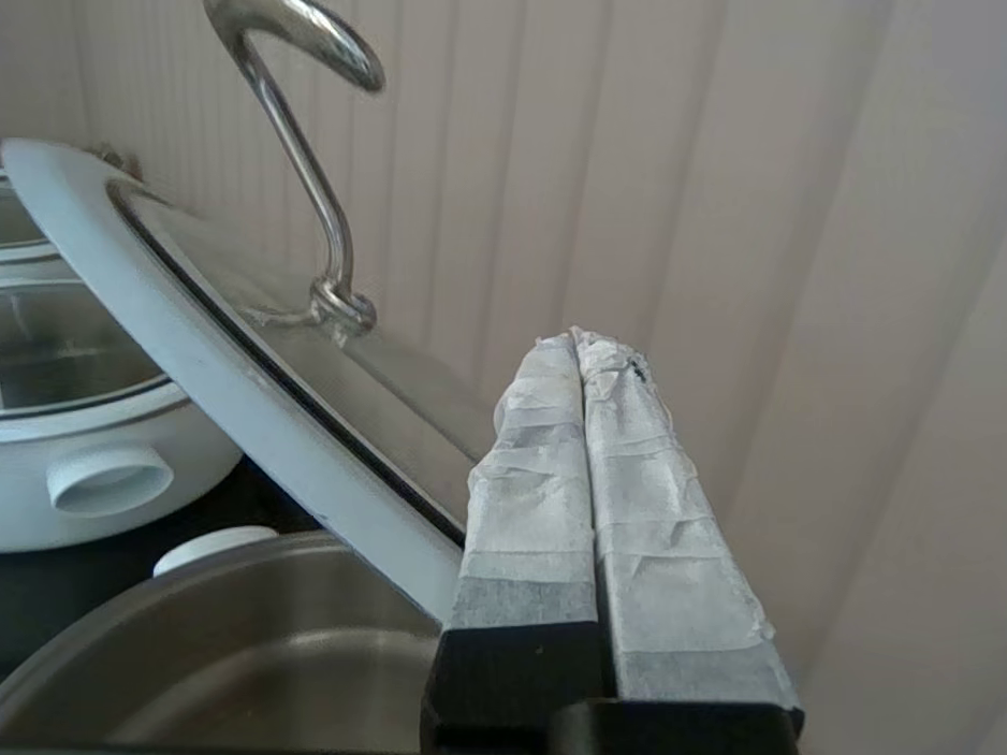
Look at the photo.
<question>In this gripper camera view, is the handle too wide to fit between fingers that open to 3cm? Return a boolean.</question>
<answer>True</answer>
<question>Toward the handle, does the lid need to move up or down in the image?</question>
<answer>Down</answer>
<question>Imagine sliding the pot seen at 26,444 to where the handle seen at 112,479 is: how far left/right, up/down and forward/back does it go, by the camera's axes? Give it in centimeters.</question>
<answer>3.7cm right, 2.8cm down, 3.6cm forward</answer>
